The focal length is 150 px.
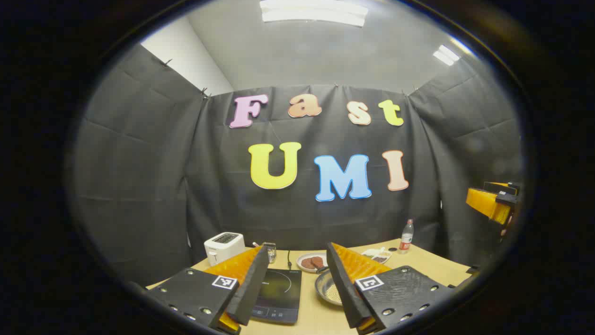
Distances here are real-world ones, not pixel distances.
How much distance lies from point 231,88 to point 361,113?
239.9 centimetres

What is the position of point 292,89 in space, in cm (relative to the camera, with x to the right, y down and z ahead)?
(-4.7, -78.1, 117.1)

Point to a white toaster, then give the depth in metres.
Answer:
(224, 247), 0.525 metres

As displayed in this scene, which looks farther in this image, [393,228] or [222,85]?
[222,85]

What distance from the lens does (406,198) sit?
912 millimetres

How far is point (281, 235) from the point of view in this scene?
0.91m

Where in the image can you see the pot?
(325, 289)

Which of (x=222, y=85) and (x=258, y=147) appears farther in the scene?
(x=222, y=85)

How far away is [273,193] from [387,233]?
89.1 centimetres

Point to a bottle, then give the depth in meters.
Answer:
[406,237], 0.573 meters

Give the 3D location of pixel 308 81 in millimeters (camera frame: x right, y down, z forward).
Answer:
(191, -1762, 2315)

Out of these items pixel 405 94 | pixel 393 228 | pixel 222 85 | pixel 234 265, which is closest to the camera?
pixel 234 265

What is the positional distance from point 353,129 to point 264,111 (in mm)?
712

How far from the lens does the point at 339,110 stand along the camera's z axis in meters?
1.09

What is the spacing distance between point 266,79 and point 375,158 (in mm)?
2415

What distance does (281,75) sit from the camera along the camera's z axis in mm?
2188

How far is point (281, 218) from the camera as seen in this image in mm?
931

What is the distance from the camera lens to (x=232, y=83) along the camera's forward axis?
225.0cm

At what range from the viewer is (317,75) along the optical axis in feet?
7.12

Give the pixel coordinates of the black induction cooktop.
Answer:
(277,293)

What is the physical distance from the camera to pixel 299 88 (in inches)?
46.22
